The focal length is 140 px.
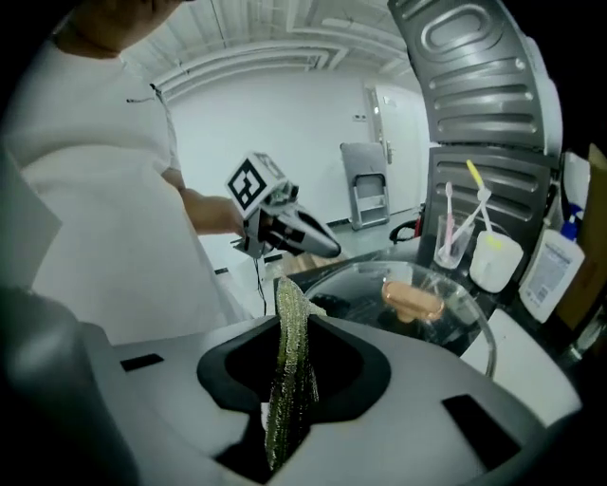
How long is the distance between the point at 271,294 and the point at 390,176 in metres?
2.38

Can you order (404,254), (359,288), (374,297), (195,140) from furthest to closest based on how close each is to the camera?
(195,140), (404,254), (359,288), (374,297)

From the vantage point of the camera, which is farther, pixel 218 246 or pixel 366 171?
pixel 218 246

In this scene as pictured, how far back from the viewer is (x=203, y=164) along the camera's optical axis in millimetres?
1418

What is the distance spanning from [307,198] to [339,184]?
19.27 inches

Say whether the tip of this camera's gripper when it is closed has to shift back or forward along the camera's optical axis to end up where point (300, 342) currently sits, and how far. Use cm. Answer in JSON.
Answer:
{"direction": "back", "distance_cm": 2.2}

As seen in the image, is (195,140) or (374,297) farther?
(195,140)

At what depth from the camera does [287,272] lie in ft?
5.45

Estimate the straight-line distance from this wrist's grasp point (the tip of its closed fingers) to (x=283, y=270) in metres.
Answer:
1.67

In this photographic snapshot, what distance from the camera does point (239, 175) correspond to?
177mm

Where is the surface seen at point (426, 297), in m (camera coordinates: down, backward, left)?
(0.061, -0.125, -0.140)

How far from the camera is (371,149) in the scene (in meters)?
1.58

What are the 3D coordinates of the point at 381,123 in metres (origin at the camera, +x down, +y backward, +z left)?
(-1.732, -1.559, -1.165)

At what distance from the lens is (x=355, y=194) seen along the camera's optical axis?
1.70m

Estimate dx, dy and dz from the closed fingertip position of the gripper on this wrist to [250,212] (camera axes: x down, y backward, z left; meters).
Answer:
(-0.095, -0.080, 0.062)

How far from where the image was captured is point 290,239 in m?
0.21

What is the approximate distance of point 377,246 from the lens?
150.2 centimetres

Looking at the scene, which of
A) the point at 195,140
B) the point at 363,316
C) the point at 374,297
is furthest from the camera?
the point at 195,140

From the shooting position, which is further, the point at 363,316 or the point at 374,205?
the point at 374,205

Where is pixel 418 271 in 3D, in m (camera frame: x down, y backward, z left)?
(0.059, -0.244, -0.242)

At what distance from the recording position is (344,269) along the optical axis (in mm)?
298

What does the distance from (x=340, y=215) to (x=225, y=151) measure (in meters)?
1.77

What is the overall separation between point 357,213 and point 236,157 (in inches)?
65.30

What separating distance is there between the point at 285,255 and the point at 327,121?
1923 mm

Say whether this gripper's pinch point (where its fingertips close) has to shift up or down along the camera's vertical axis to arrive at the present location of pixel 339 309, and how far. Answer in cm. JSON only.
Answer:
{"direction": "down", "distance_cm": 5.5}

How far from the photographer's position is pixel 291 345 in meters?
0.08

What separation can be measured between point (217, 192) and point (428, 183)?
2.00 metres
